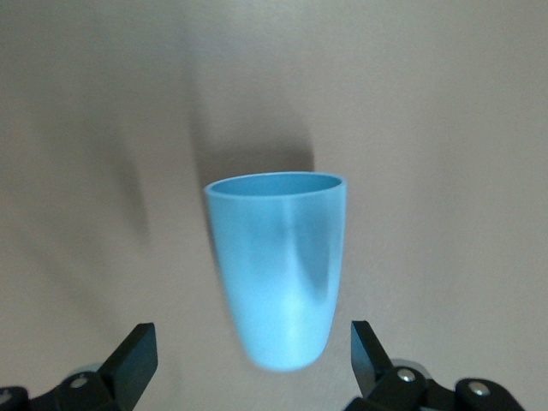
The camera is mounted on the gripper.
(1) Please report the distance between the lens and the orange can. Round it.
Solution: Not in the image.
(2) How far from the camera would you say the spot at pixel (137, 322) is? No need to be exact.
Solution: 220 mm.
(3) Quick one: depth of the spot at pixel (97, 170)? No need to be exact.
Solution: 201 mm.
(4) Range to the cup? No need to be exact.
Solution: 166 mm.
